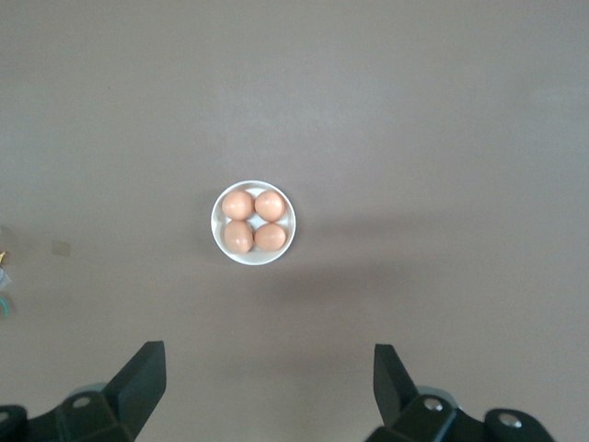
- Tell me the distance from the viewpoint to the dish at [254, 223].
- Depth: 52.5 cm.
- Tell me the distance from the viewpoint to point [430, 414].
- Depth: 10.0 cm.
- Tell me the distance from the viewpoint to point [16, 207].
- Depth: 55.4 cm.
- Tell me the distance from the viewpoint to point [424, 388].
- Depth: 57.4 cm.
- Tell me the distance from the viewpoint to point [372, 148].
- Depth: 52.3 cm.
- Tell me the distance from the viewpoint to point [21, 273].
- Depth: 57.0 cm.
